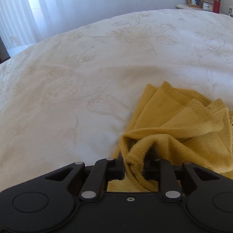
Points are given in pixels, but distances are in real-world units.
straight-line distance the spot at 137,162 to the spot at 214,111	5.3 inches
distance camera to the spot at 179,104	8.1 inches
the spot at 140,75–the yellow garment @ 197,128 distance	6.8 inches
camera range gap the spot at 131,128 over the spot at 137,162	3.8 inches
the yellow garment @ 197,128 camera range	4.6 inches
